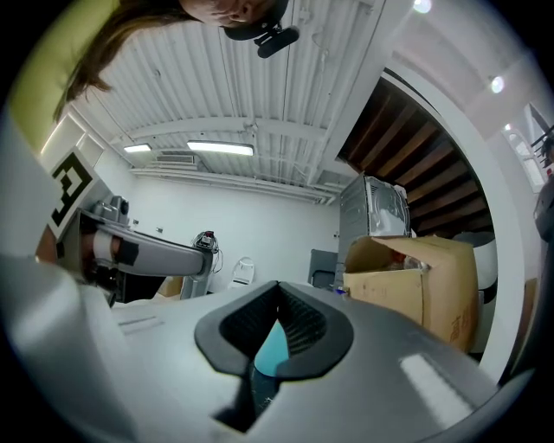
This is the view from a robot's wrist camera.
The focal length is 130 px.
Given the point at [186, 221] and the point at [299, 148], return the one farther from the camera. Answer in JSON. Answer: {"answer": "point at [186, 221]"}
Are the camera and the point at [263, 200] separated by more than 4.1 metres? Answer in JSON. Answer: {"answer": false}
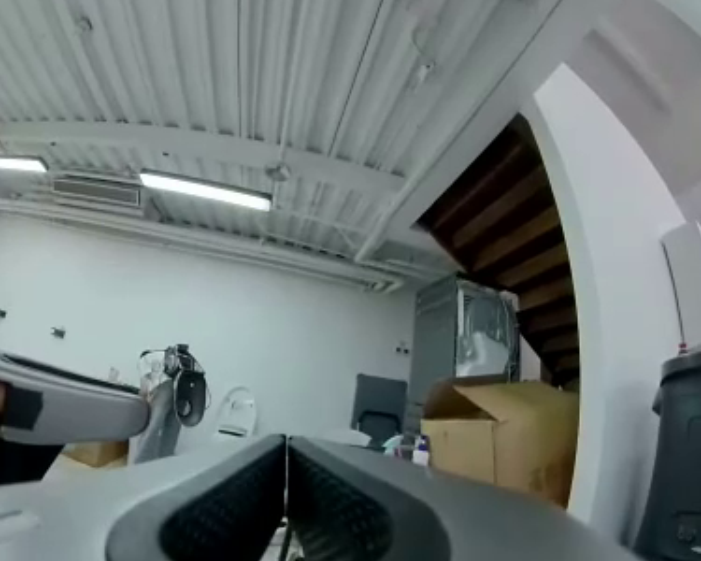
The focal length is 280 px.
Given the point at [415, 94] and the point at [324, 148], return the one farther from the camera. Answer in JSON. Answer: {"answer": "point at [324, 148]"}
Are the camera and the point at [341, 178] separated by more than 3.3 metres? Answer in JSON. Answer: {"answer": false}
